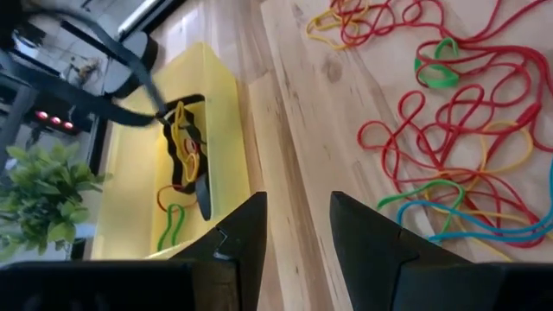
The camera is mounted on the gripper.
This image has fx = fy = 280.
Reaching the translucent yellow bin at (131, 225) means the fingers travel 19.9 cm to the left, 14.7 cm down and 20.9 cm forward.
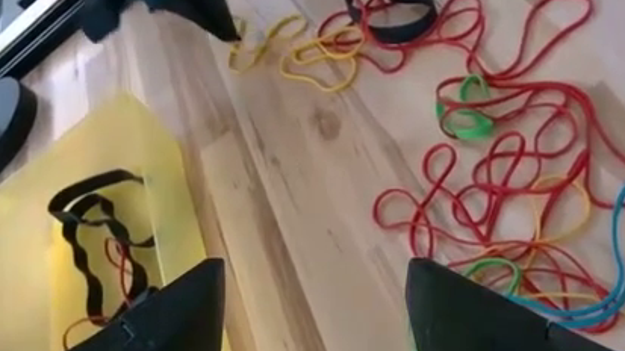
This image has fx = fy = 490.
Reaching the translucent yellow bin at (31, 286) means the fingers travel 23.5 cm to the left, 16.6 cm down and 28.5 cm forward.
